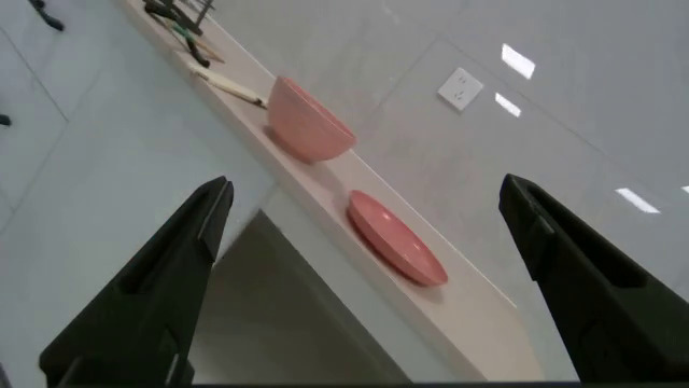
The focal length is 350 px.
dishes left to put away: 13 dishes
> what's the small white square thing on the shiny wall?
it's a power outlet.
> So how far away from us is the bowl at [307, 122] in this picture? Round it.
Approximately 46 cm
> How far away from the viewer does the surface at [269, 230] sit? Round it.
Approximately 49 cm
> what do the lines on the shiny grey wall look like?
they're thin straight seams, like the joints between big tiles.
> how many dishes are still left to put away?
13 dishes
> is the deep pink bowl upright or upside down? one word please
upright
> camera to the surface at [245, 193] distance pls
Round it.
Approximately 48 cm
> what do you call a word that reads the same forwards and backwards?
a palindrome
